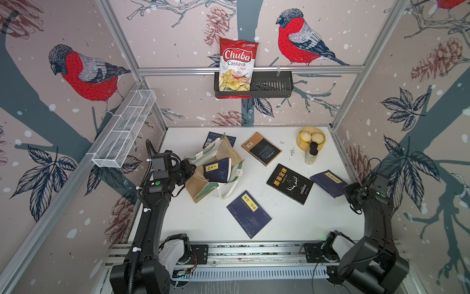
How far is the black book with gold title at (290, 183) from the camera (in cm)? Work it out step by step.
Physical size: about 21.1 cm
Endpoints: (272, 173), (309, 193)
Size in pixels = sqrt((309 - 272)^2 + (193 - 173)^2) = 42 px
Focal length: about 180 px
Depth = focal length * physical size / size in pixels = 180 * 21.1 / 42 = 90.4 cm
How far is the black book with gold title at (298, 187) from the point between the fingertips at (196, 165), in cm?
53.0
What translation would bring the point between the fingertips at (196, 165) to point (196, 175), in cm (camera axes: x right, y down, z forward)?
1.1, 3.5, -4.8
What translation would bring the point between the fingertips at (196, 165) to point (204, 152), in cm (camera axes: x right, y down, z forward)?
3.6, -6.0, 0.5
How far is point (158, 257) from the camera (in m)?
0.423
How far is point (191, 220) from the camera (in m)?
0.891
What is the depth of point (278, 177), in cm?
96.9
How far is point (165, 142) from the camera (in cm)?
117.6
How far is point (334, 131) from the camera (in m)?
1.278
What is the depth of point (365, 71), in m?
0.938
